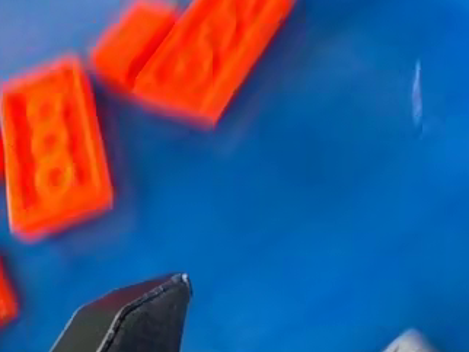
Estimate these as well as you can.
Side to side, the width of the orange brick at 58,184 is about 1.2 in.
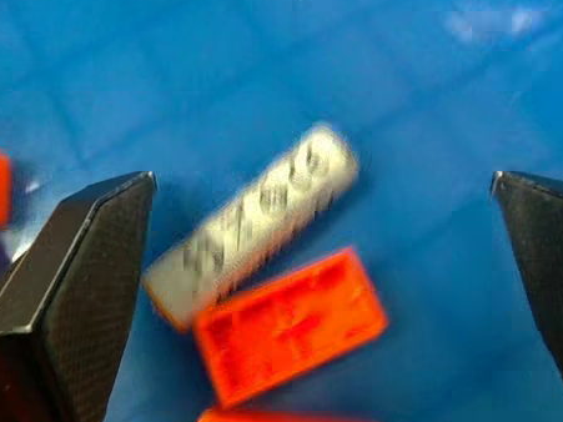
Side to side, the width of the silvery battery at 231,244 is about 0.5 in.
